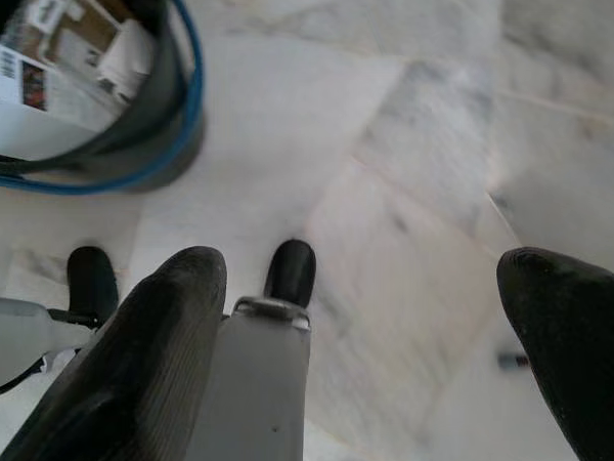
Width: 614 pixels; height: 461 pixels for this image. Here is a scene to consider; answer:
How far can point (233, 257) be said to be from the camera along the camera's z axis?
2.085 ft

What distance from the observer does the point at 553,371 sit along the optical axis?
7.9 cm

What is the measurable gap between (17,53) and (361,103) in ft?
1.454

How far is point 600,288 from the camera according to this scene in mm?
68

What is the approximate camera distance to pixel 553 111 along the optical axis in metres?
0.648

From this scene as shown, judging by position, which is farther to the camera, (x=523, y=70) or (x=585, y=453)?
(x=523, y=70)

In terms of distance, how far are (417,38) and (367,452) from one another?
2.100 feet

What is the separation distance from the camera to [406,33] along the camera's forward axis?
2.107ft

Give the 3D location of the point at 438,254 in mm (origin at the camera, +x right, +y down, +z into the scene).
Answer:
(202, 37, 634)

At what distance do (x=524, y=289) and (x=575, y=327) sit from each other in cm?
1.7

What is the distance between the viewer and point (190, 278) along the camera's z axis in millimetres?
79

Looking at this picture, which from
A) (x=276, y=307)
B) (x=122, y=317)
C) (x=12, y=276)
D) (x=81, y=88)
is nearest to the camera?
(x=122, y=317)

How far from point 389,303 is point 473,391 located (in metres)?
0.186

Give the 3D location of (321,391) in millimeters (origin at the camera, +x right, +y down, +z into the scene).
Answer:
(22, 242, 616)

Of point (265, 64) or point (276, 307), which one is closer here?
point (276, 307)

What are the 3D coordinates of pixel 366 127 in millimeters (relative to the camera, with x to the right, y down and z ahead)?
(93, -159, 640)

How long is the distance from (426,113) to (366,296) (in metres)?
0.299

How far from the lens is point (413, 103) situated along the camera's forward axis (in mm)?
641

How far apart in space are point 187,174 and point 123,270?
0.178 m

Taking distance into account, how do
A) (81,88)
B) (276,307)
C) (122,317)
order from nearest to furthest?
1. (122,317)
2. (276,307)
3. (81,88)

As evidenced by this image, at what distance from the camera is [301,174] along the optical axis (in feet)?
2.085

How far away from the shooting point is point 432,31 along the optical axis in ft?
2.111

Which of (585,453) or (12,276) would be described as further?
(12,276)
